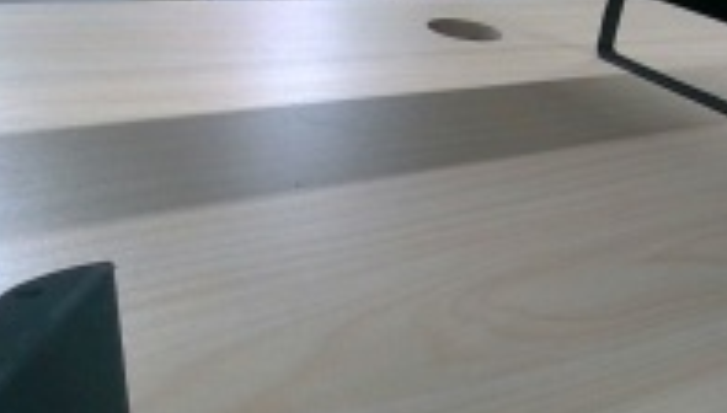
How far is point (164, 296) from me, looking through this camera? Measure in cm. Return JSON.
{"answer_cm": 27.3}

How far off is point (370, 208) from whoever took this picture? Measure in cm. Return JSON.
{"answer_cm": 34.9}

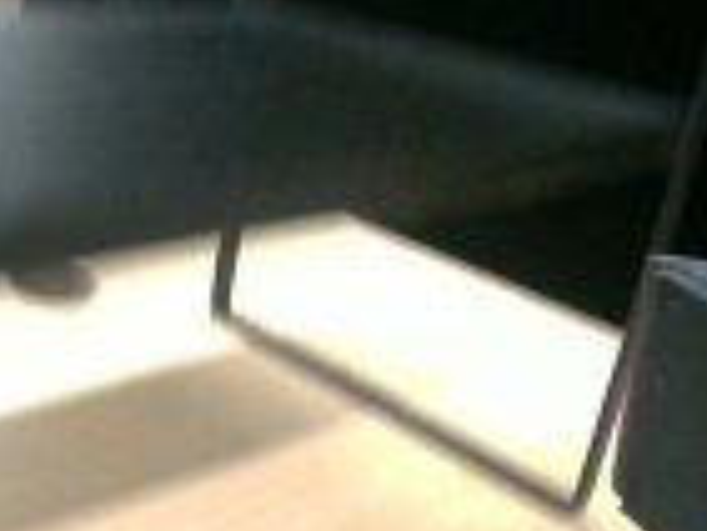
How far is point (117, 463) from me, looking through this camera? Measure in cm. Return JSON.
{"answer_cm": 44.5}

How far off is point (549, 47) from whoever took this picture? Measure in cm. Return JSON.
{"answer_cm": 113.9}

